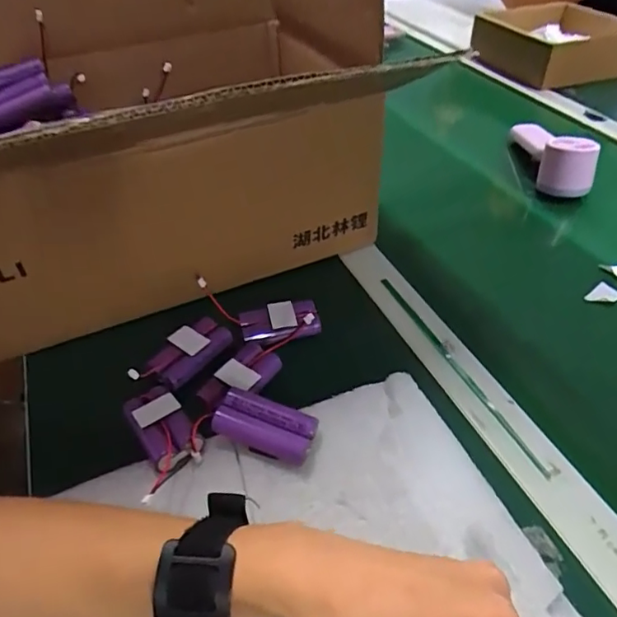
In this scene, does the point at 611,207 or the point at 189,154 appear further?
the point at 611,207

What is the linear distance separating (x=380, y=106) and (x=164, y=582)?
0.373m

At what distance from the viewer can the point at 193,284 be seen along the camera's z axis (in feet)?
1.566

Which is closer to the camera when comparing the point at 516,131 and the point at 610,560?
the point at 610,560

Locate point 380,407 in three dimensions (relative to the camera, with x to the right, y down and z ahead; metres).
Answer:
(0.052, 0.071, 0.397)

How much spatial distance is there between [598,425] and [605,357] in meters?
0.098

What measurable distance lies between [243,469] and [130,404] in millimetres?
96

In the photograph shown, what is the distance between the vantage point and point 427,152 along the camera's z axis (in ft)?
2.419

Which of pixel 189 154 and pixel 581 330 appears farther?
pixel 581 330

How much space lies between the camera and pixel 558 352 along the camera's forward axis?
0.722 metres

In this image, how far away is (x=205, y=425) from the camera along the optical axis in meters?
0.372

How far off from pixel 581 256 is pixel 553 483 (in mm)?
394

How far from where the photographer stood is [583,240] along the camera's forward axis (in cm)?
66.2

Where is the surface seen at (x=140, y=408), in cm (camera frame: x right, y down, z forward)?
(-11.8, 6.9, 37.9)

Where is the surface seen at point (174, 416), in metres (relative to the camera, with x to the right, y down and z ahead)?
(-0.092, 0.074, 0.373)

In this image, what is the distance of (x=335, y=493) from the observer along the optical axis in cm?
35.0

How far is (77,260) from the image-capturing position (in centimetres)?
41.3

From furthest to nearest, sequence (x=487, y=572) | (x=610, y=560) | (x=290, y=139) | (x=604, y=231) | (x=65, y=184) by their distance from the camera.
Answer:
(x=604, y=231) > (x=290, y=139) > (x=65, y=184) > (x=610, y=560) > (x=487, y=572)

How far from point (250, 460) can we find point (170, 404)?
2.70 inches

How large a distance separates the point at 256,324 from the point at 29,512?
8.58 inches

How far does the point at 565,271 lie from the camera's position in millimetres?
682

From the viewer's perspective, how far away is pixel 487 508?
0.340 metres

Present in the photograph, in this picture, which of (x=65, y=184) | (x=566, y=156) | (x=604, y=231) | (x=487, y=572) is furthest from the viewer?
(x=604, y=231)
